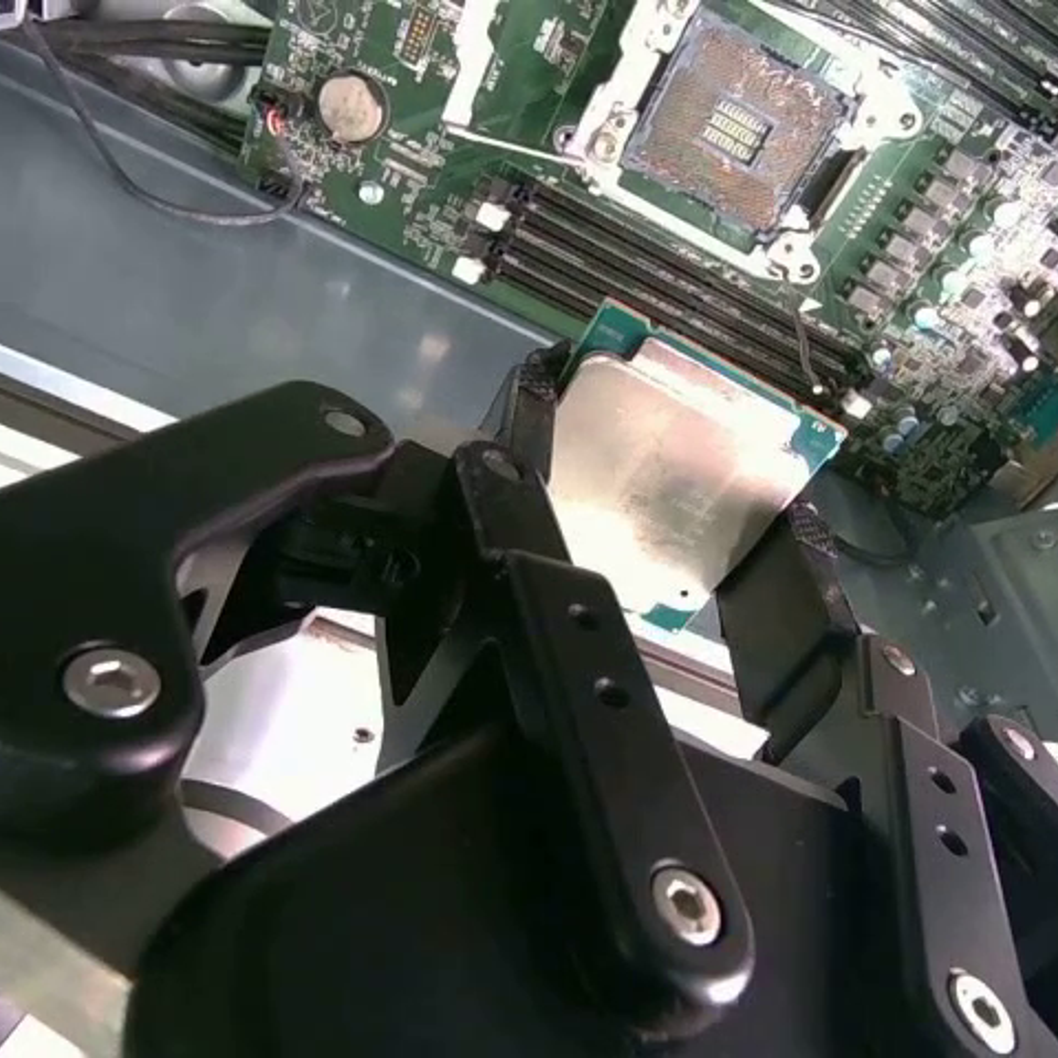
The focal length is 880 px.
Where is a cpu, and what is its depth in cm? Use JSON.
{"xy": [671, 488], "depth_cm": 15.1}
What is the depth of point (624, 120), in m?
0.277
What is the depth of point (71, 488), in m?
0.080
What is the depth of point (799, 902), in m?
0.080
